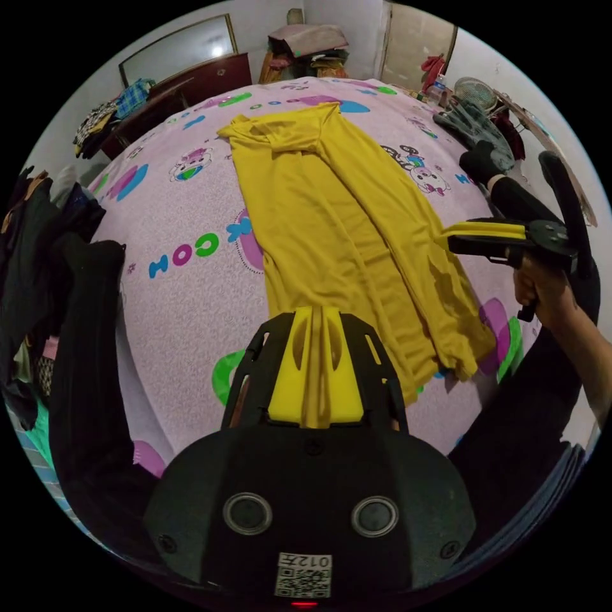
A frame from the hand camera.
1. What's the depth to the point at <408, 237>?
I'd say 22.7 centimetres.
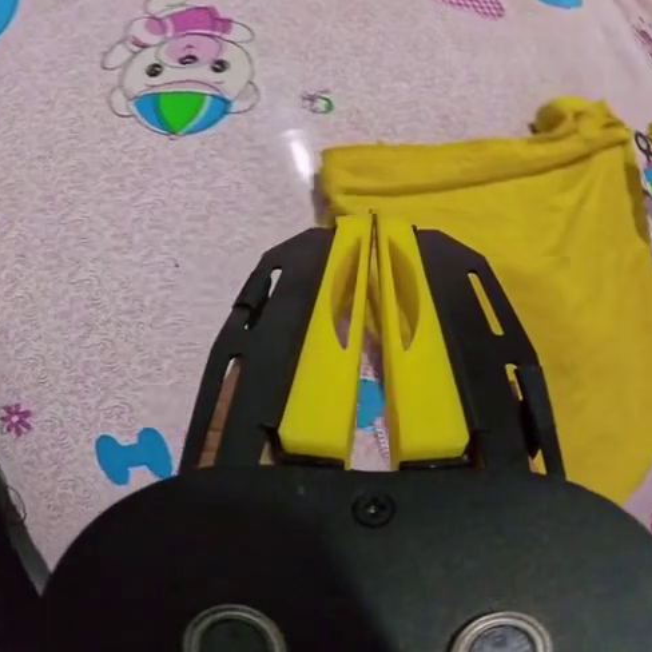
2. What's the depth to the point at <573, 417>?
I'd say 24.7 centimetres.
